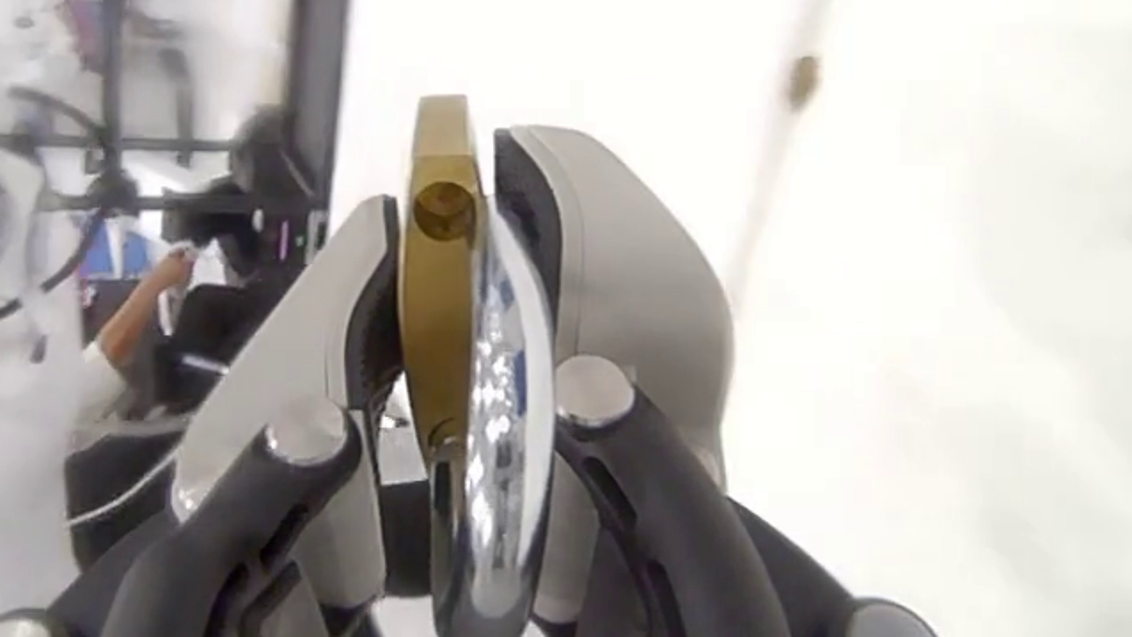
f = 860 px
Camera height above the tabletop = 16.9 cm
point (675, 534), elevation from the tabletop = 12.2 cm
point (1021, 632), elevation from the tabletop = 0.0 cm
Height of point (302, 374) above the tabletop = 14.8 cm
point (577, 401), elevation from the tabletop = 12.4 cm
